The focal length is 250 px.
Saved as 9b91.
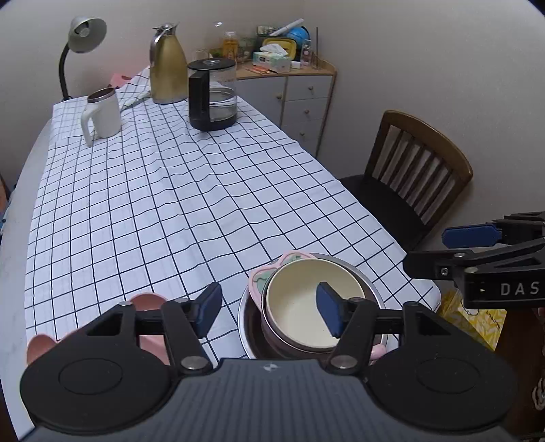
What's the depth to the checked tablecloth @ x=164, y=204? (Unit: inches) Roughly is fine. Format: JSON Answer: {"answer_in": 18}
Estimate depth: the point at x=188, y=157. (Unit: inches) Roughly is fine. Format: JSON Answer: {"answer_in": 22}
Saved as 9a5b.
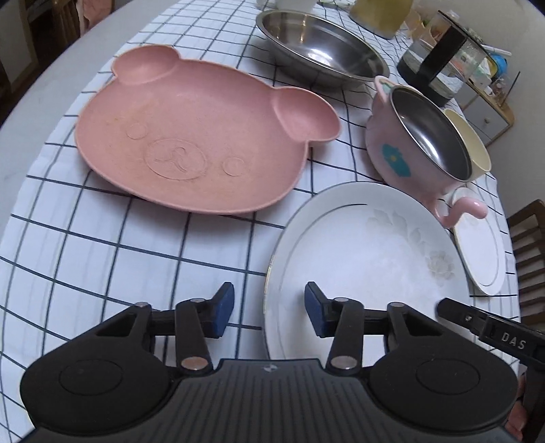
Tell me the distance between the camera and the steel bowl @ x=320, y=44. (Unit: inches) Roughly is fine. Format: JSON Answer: {"answer_in": 12}
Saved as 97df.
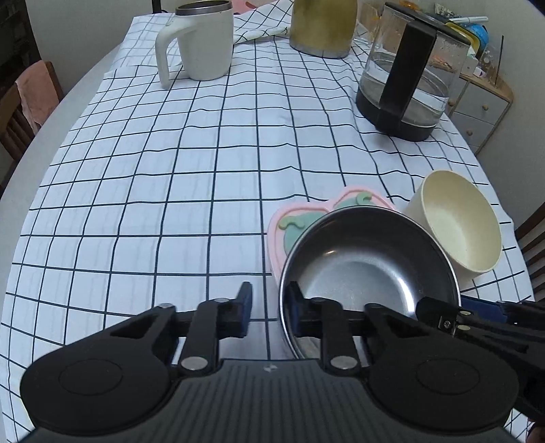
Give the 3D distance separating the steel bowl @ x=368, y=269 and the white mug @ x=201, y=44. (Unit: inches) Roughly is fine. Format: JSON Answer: {"answer_in": 15}
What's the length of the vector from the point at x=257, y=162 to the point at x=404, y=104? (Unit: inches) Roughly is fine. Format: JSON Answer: {"answer_in": 7}
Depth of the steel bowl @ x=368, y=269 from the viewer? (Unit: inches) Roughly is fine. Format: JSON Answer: {"answer_in": 7}
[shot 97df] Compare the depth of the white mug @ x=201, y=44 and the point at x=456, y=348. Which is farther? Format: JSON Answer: {"answer": "white mug @ x=201, y=44"}
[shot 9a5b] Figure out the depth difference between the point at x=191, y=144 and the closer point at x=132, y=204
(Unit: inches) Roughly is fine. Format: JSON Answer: {"answer_in": 1}
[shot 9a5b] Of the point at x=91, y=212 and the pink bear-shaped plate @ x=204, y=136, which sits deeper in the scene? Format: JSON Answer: {"answer": "pink bear-shaped plate @ x=204, y=136"}
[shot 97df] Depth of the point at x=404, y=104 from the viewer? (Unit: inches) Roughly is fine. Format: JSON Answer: {"answer_in": 9}
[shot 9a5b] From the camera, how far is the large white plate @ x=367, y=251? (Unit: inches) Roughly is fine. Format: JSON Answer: {"answer_in": 8}
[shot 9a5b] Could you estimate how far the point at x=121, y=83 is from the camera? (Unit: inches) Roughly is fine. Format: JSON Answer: {"answer_in": 7}
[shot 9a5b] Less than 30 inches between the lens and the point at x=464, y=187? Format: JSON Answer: {"answer": true}
